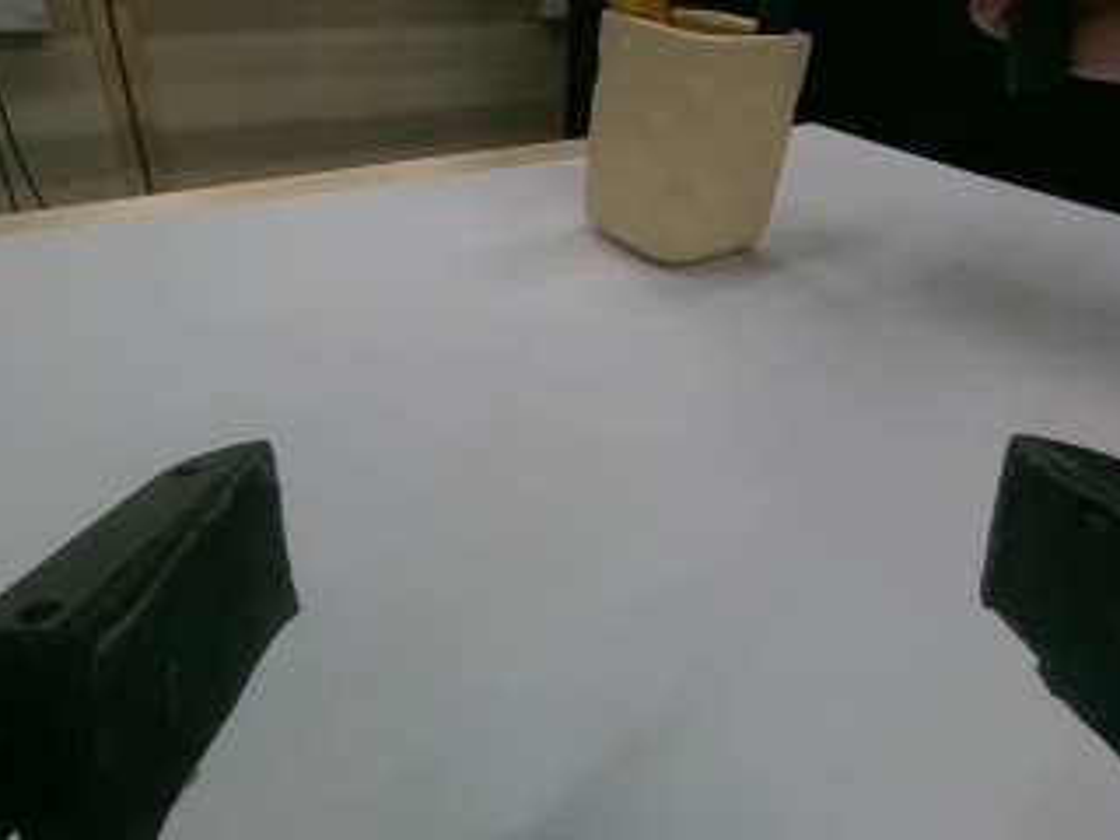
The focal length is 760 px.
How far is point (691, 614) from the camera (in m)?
0.201
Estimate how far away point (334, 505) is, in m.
0.223
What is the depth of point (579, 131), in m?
1.526
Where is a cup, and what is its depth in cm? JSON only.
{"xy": [698, 78], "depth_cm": 33.2}
